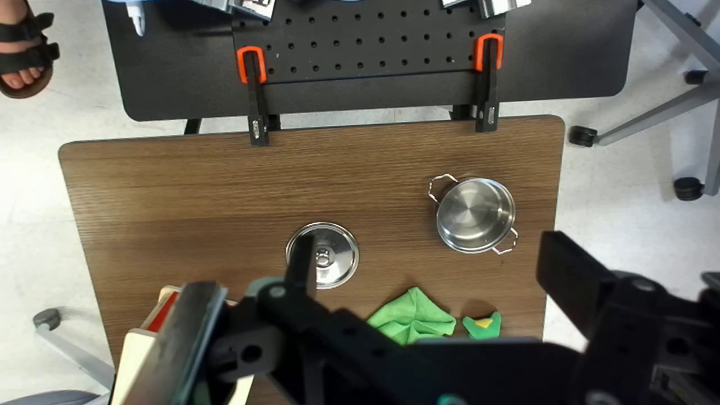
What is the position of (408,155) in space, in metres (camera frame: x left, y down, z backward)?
(-0.057, -0.060, -0.504)

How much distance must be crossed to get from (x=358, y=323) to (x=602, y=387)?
0.159 feet

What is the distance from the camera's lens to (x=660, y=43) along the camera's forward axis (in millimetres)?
1092

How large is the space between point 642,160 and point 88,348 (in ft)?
5.970

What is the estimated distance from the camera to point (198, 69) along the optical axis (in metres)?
0.466

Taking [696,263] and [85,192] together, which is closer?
[85,192]

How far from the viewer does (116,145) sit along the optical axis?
1.635 feet

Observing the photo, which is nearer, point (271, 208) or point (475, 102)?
point (475, 102)

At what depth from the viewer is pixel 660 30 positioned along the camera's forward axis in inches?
42.62

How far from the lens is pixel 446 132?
49.6 cm

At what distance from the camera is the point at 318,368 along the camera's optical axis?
0.093 m

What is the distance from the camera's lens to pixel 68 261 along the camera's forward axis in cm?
126.7

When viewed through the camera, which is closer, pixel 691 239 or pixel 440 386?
pixel 440 386

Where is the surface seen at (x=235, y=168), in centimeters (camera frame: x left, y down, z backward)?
(15.5, -4.4, -50.8)

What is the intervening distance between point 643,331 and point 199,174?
0.500 meters

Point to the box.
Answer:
(138, 354)

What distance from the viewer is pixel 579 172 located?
3.926 feet

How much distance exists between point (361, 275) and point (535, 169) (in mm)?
259
